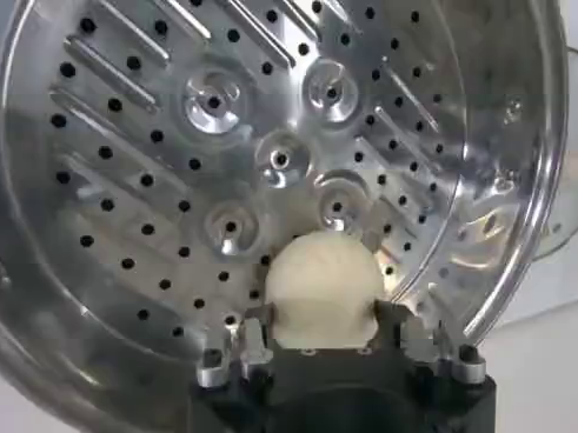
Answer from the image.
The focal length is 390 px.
In this image, the depth of the spot at pixel (555, 90) is roughly 0.21 m.
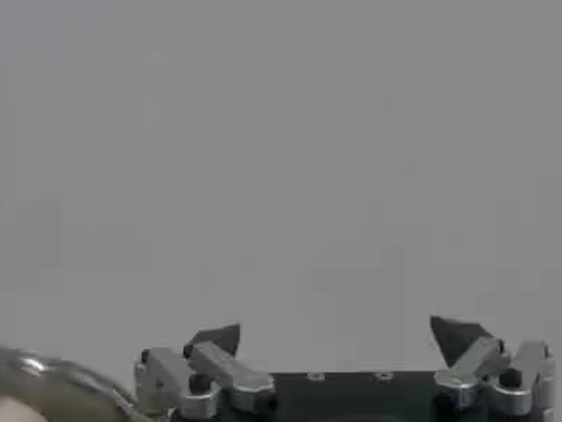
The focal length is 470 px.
In this image, the depth of the spot at pixel (10, 416) is roughly 0.40 m.
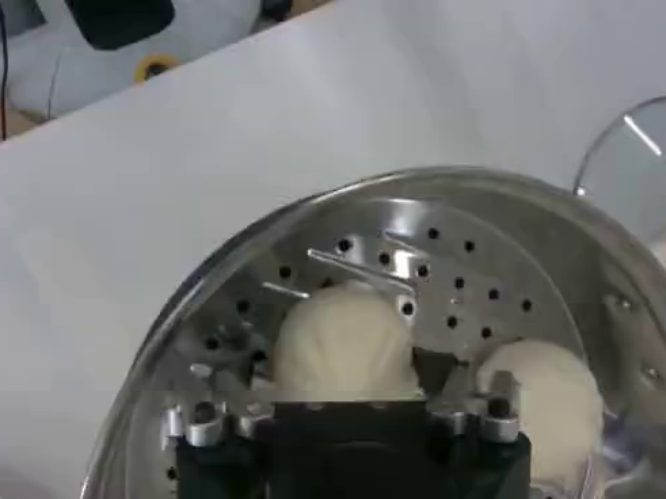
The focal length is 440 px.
In this image, the depth of the perforated tray @ (476, 278) is roughly 0.26 m.
